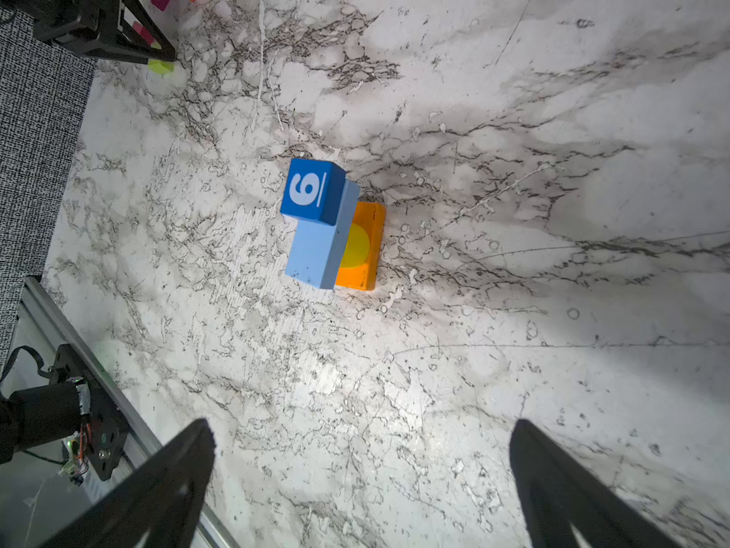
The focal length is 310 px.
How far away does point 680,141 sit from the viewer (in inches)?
5.90

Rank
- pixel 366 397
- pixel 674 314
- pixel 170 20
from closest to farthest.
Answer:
pixel 674 314 → pixel 366 397 → pixel 170 20

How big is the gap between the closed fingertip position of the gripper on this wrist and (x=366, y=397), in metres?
0.130

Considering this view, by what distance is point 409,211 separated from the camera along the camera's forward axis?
214 millimetres

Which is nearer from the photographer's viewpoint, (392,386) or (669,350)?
(669,350)

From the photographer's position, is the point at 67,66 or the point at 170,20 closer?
the point at 170,20

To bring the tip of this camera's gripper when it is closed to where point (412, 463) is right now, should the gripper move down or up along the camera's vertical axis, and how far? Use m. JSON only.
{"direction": "down", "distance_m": 0.067}

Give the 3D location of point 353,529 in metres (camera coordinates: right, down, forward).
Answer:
(-0.008, 0.167, 0.219)

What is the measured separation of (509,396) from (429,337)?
5.5 centimetres

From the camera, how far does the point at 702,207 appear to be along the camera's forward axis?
0.476 feet

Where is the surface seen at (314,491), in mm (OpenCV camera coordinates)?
(-39, 153, 236)

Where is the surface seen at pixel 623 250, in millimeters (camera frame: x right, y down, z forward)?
(133, -12, 158)

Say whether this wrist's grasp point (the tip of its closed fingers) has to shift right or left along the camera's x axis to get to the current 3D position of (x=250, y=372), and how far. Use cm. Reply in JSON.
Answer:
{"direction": "left", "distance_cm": 10.0}

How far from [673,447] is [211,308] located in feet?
1.115

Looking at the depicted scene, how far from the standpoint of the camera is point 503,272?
18.4cm

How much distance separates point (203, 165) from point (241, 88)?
0.086 meters

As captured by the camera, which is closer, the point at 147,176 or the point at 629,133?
the point at 629,133

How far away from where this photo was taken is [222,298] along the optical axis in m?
0.299

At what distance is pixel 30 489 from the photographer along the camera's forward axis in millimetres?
466

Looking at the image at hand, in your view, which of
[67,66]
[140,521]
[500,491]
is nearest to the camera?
[140,521]

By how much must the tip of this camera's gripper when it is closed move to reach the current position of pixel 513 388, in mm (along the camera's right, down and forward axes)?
(86, 14, 82)

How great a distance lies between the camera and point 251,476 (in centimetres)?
26.6

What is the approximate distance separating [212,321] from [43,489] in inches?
16.67

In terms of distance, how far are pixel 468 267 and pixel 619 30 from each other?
5.67 inches

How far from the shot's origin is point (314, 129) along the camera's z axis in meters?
0.258

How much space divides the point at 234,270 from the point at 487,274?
22.5 centimetres

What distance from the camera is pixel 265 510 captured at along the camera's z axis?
25.7 centimetres
